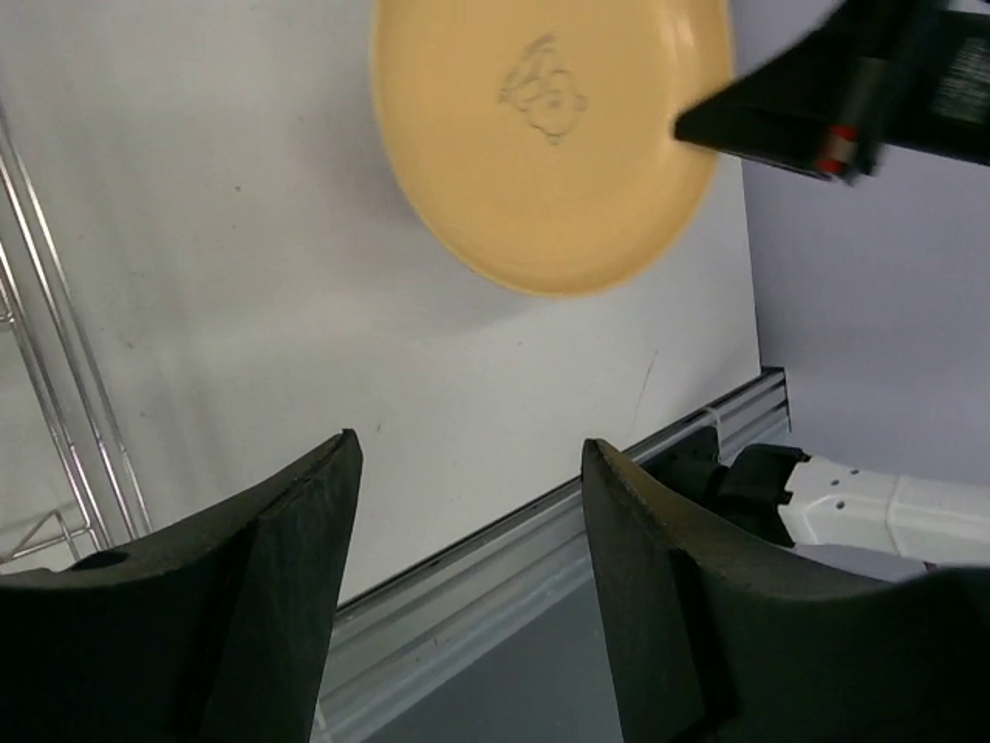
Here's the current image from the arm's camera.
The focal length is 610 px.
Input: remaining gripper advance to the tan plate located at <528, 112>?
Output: Approx. 213mm.
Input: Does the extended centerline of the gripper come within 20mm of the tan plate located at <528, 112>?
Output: No.
